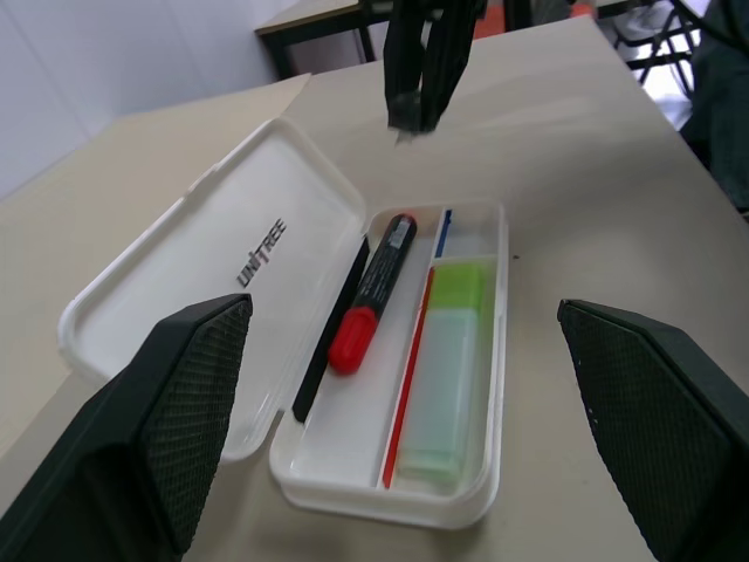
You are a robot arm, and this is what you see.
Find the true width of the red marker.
17 mm
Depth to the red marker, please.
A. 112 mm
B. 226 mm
B. 226 mm
